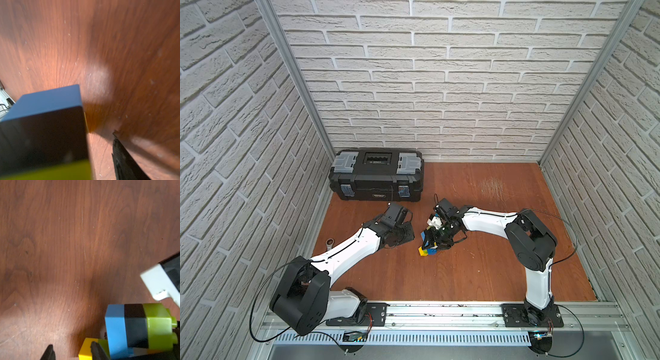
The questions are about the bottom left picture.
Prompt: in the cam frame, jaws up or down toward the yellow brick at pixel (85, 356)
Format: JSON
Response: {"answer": "down"}

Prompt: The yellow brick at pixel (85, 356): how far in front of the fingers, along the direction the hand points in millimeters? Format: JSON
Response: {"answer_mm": 23}

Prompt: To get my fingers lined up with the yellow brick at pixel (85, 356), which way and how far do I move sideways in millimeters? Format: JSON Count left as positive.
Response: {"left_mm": -10}

